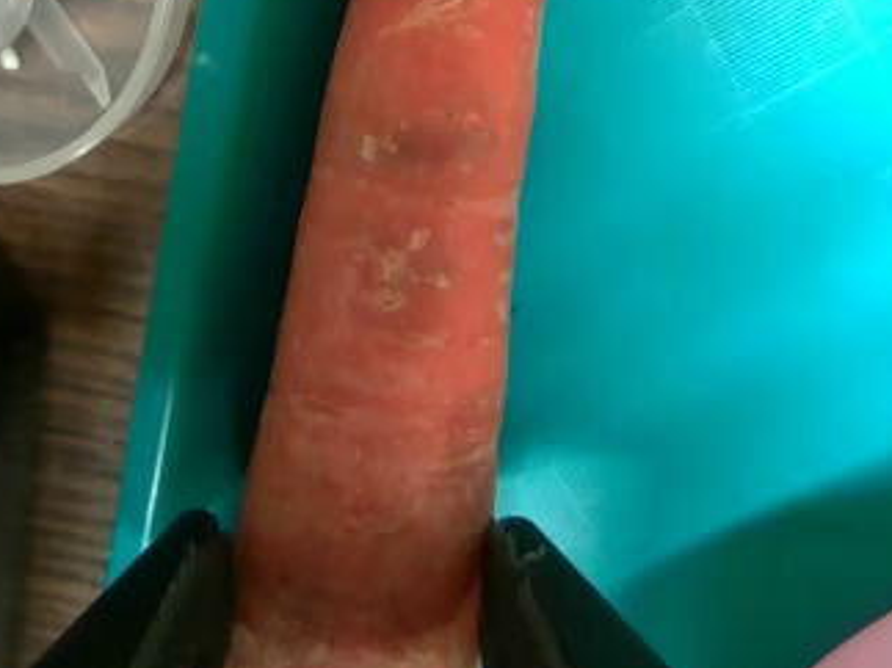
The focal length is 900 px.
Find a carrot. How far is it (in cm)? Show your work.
Location: (371, 484)
Edge pixels: (302, 223), (513, 247)
Span in pixels = sqrt((513 - 302)**2 + (247 - 223)**2) = 212 px
True span ~ 2.0 cm
Distance = focal length * true span / span in pixels = 900 * 2.0 / 212 = 8.5 cm
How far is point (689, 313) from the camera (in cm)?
9.8
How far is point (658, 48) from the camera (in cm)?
9.0
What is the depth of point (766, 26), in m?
0.088
